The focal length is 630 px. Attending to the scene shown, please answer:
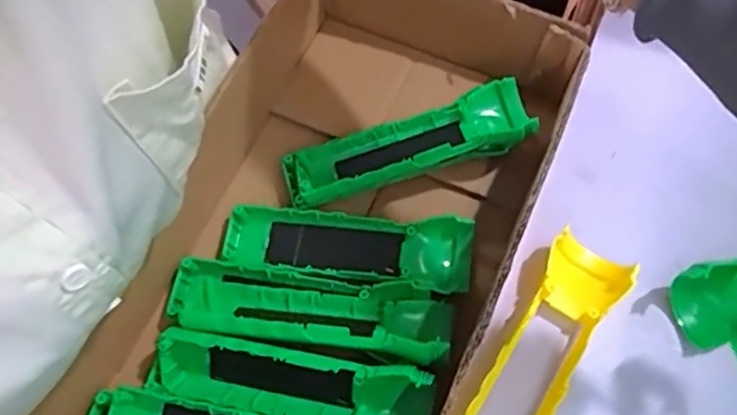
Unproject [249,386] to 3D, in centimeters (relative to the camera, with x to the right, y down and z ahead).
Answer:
(-7.2, 11.0, 39.4)

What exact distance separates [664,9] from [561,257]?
0.194m

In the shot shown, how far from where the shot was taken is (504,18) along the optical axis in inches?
17.26

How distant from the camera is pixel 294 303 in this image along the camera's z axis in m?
0.412

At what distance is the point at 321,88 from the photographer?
0.481 metres

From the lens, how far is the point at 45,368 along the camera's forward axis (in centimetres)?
27.0

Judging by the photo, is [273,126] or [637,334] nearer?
[637,334]

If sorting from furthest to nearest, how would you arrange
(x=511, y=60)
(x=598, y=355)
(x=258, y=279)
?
(x=511, y=60), (x=258, y=279), (x=598, y=355)

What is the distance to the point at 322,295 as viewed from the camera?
0.410 m

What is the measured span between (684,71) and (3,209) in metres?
0.440

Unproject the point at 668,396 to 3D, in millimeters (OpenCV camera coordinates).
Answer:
(176, 110, 357)

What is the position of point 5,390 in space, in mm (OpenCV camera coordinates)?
(-140, 71, 254)

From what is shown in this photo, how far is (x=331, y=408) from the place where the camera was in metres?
0.380

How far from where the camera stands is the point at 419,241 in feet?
1.399

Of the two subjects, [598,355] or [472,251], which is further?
[472,251]

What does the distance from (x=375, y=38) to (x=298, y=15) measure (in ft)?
0.242

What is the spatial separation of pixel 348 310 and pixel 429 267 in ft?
0.212

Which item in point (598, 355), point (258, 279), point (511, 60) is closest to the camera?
point (598, 355)

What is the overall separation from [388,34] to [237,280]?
0.736ft

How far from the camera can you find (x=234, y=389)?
1.296 feet

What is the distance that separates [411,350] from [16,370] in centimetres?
19.4

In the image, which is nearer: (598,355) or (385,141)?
(598,355)

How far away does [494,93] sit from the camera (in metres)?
0.437
